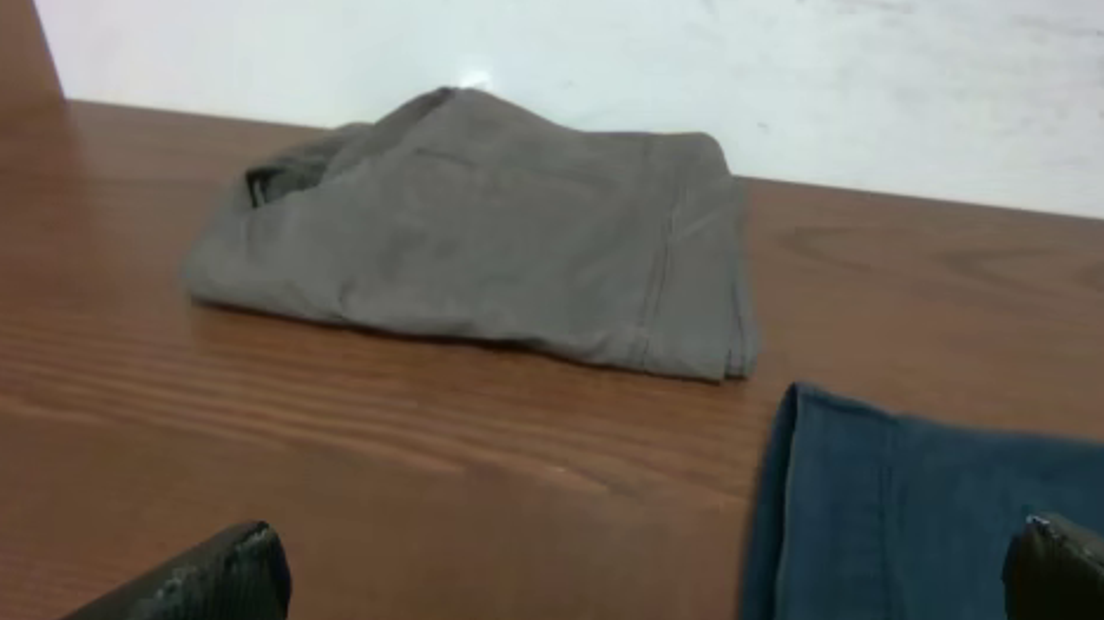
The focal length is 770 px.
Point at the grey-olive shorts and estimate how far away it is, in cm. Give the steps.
Position in the image: (482, 227)
Opposite edges: (235, 181), (744, 260)
Size in pixels = sqrt((744 - 235)**2 + (260 - 181)**2) = 515 px
Real size ~ 28.9 cm
Depth = focal length * real size / size in pixels = 770 * 28.9 / 515 = 43.2 cm
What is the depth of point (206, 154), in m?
0.563
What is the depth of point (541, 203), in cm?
46.5
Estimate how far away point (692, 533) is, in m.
0.308
